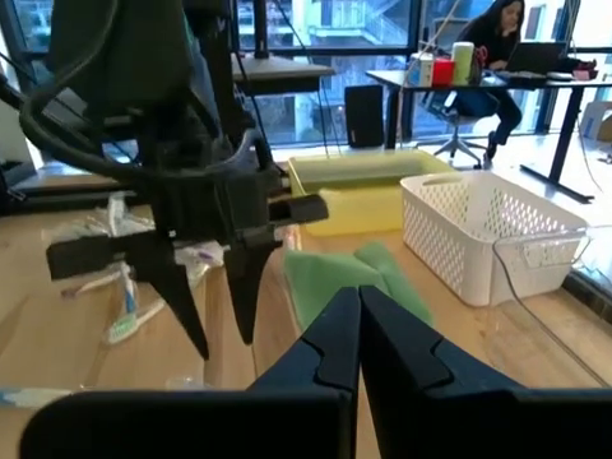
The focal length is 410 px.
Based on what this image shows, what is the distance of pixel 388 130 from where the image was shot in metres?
3.038

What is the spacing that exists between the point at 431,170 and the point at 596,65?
2.766 meters

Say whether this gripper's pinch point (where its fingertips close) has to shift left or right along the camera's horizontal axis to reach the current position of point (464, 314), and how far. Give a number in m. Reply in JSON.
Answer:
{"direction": "right", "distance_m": 0.150}

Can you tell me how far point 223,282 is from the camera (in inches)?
19.14

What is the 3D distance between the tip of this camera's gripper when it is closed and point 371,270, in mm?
343

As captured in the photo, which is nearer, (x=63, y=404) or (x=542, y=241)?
(x=63, y=404)

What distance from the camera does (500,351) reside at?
0.377 metres

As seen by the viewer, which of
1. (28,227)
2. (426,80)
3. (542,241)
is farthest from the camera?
(426,80)

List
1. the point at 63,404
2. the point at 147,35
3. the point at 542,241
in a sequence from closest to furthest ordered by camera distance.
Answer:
the point at 63,404, the point at 147,35, the point at 542,241

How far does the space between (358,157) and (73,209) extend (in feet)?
1.563

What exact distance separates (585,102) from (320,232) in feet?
13.825

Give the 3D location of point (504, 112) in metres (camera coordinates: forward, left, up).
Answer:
(3.190, -1.566, 0.920)

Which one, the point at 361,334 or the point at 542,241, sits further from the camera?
the point at 542,241

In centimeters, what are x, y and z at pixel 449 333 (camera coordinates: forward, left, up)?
(40.0, -14.1, -10.2)

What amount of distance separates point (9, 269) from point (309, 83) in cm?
90.8

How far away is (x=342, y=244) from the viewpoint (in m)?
0.564

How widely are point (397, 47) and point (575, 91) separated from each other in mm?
1423

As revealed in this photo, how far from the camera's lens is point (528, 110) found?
371.3cm

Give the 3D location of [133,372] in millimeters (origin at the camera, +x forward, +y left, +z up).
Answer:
(364, 149, -125)

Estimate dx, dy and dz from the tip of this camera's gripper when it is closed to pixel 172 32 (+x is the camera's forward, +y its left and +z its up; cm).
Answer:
(7.4, 7.3, 10.4)

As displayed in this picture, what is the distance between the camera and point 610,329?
39.7 cm

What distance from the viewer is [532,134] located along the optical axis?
12.588 feet

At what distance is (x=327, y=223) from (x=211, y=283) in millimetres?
180

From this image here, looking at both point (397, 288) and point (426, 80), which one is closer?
point (397, 288)

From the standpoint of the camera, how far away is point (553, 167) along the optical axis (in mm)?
3091

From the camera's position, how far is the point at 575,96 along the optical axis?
2794 mm

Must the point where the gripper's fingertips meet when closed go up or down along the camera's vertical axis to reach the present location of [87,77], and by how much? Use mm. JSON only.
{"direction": "up", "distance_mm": 83}
